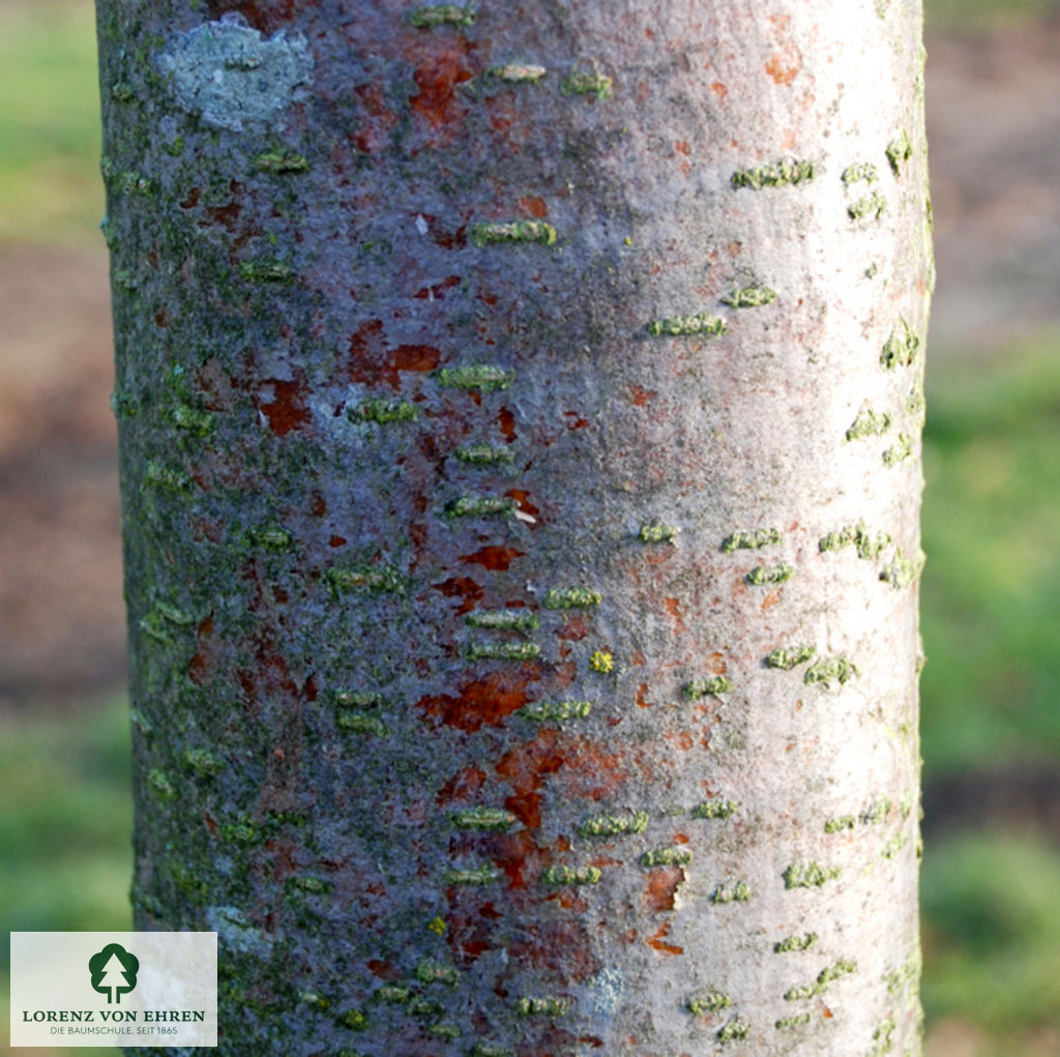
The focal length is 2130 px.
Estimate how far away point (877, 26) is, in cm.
39.9
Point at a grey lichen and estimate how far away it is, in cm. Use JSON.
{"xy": [234, 72], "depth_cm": 39.0}
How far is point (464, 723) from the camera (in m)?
0.402
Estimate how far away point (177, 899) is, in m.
0.441
